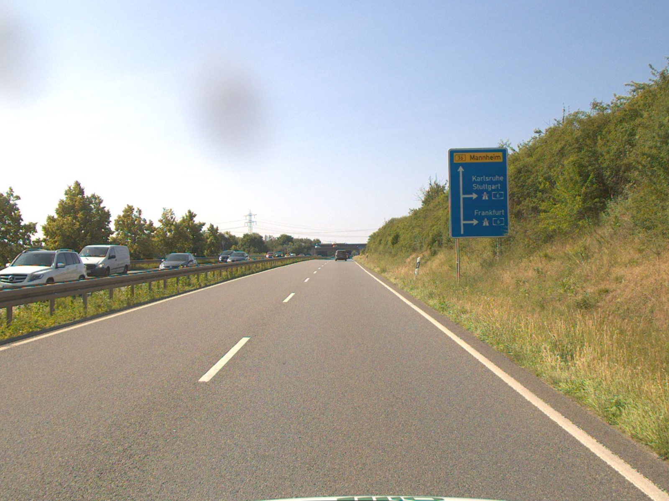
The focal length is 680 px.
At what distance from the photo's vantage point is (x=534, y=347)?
31.3ft

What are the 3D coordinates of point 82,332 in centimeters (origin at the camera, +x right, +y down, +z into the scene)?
(-459, 142, 1248)

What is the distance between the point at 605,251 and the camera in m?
18.0

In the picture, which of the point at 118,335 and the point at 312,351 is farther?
the point at 118,335

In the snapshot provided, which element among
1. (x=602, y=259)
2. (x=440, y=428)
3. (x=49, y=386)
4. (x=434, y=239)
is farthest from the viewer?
(x=434, y=239)

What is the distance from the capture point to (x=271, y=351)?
1009cm

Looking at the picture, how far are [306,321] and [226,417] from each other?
8136 mm

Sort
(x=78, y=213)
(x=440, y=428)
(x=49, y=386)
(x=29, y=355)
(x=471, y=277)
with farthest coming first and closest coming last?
1. (x=78, y=213)
2. (x=471, y=277)
3. (x=29, y=355)
4. (x=49, y=386)
5. (x=440, y=428)

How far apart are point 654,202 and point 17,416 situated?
14.3m

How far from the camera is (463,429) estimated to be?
227 inches

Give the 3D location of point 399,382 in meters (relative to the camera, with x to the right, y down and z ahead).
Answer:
(0.75, 1.45, 7.80)

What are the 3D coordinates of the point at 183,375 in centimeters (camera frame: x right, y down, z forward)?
(-179, 142, 806)

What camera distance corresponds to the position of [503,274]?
24330mm

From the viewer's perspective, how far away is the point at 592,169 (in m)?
22.0

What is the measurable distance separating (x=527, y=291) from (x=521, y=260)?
5021mm

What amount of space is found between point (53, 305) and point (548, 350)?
42.0 ft

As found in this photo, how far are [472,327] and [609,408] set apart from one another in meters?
6.63

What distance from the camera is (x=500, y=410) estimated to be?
6481mm

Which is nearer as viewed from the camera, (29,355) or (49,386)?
(49,386)

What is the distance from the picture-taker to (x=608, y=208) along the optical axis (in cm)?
2138

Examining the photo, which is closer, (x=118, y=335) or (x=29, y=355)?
(x=29, y=355)

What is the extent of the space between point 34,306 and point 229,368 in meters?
9.19

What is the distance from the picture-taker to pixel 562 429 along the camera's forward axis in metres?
5.91
